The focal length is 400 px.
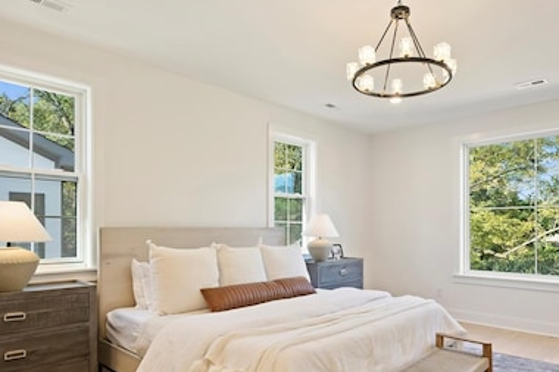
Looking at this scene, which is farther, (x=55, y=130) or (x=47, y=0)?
(x=55, y=130)

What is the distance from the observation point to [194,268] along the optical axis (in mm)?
3148

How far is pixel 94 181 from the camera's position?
350cm

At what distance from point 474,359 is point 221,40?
2940 millimetres

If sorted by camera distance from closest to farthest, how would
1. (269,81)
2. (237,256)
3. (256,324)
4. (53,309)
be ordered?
1. (256,324)
2. (53,309)
3. (237,256)
4. (269,81)

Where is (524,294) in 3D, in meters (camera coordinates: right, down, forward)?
(2.86, 1.26, 4.18)

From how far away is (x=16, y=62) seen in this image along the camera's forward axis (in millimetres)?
3262

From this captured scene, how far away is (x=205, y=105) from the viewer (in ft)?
13.9

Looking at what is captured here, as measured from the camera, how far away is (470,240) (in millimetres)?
4834

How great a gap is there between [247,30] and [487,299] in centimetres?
396

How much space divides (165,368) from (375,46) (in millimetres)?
2655

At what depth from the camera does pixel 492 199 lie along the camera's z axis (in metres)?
4.71

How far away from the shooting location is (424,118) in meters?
5.06

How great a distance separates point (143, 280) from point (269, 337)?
1628 millimetres

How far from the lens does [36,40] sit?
338 centimetres

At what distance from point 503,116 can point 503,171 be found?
65cm

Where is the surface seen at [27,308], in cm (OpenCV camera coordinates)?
(-152, 77, 267)

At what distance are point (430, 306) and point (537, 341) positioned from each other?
6.66 ft

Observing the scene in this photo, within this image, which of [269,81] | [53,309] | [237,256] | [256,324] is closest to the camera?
[256,324]

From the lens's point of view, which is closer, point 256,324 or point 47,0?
point 256,324

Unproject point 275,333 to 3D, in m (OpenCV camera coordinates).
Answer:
(-0.01, 0.83, 2.20)

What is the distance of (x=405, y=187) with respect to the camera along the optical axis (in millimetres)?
5482
